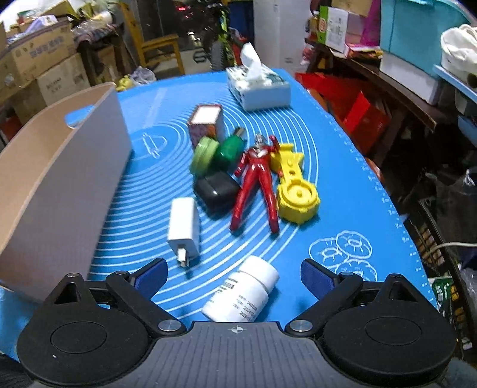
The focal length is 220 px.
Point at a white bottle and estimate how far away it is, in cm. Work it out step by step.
Position in the image: (243, 291)
Opposite edges: (224, 280), (263, 308)
Size in pixels = √((263 − 224)² + (308 − 280)²) = 48 px
Actual size ≈ 3.6 cm
Distance = focal length × actual size / size in pixels = 220 × 3.6 / 48 = 16.5 cm
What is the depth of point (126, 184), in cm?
27.8
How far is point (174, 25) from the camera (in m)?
2.100
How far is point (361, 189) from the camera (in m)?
0.251
